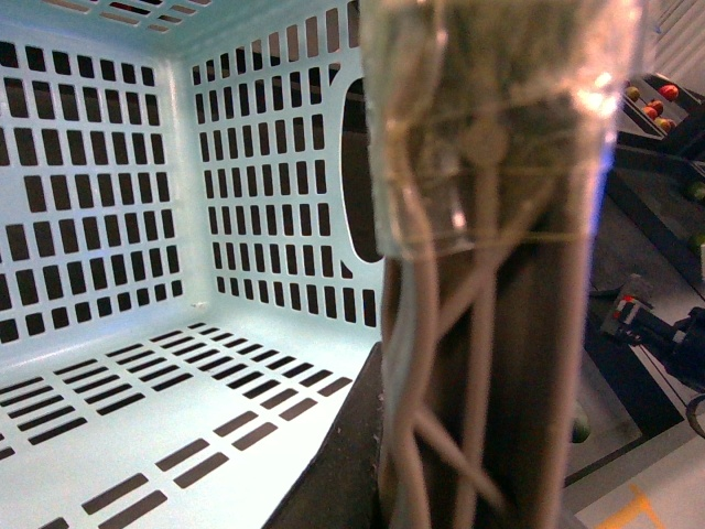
In camera coordinates, the spot at x=148, y=118 has a depth of 31.9 cm.
From the camera's viewpoint, the closer of the spot at x=300, y=181 and the spot at x=130, y=486 is the spot at x=130, y=486.
The additional distance from the camera to the spot at x=288, y=259, beyond the spot at x=333, y=123, is 4.3 cm.
As the crow flies, the spot at x=241, y=204 to the spot at x=148, y=118 is 9.3 cm.
Along the camera's viewing axis, the spot at x=241, y=204 is 32.1 cm out.
The spot at x=288, y=259 and the spot at x=130, y=486 sit about 16.8 cm from each other.
From the lens, the spot at x=165, y=392 is about 25.7 cm away.
